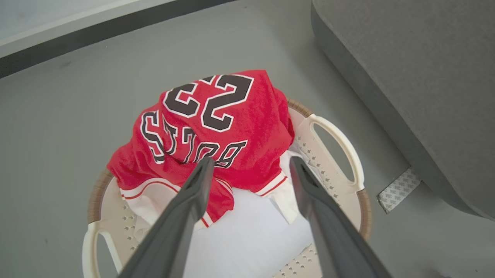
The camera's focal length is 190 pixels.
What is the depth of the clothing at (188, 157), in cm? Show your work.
True size ~ 23.4 cm
Edges: (121, 193), (287, 106)
Apparent size = sqrt((287 - 121)**2 + (193 - 106)**2) = 187 px
Distance = focal length * true size / apparent size = 190 * 23.4 / 187 = 23.8 cm
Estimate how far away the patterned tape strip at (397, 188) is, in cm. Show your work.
True size ~ 4.3 cm
Edges: (391, 182), (405, 197)
Apparent size = sqrt((405 - 391)**2 + (197 - 182)**2) = 21 px
Distance = focal length * true size / apparent size = 190 * 4.3 / 21 = 38.9 cm
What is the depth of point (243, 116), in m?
0.244
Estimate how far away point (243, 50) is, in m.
0.474
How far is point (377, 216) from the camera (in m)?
0.387
